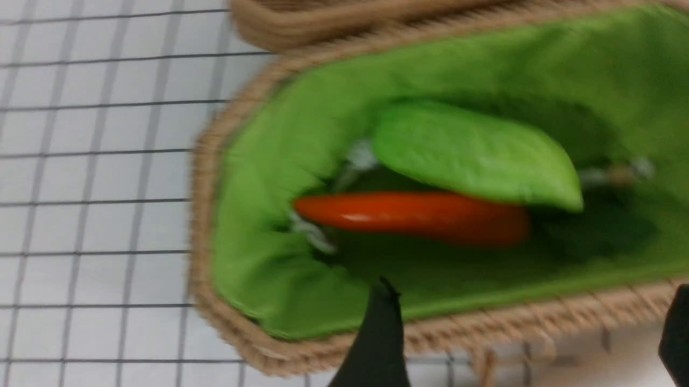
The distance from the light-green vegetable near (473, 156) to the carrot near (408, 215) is 5 centimetres.
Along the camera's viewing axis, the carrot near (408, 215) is 27 centimetres out.
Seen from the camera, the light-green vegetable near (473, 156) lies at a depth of 25 centimetres.
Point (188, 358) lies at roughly 35 centimetres from the camera.
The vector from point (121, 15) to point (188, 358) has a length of 29 centimetres.
